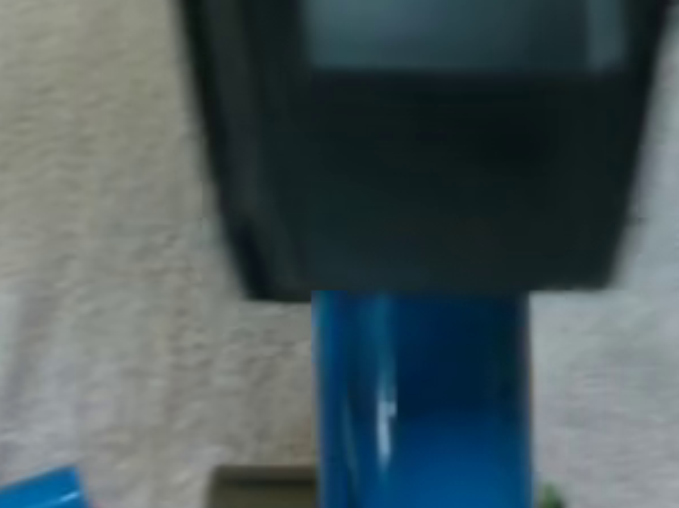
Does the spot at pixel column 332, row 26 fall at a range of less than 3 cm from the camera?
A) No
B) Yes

A)

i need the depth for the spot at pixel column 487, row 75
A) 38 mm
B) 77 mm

B)

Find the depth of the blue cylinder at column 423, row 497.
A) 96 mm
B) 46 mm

A)

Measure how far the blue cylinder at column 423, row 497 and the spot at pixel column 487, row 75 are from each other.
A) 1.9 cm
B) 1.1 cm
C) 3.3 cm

C)

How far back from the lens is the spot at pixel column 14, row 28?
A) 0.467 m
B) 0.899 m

A)

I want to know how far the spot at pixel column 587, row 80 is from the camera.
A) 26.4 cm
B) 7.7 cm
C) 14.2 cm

B)

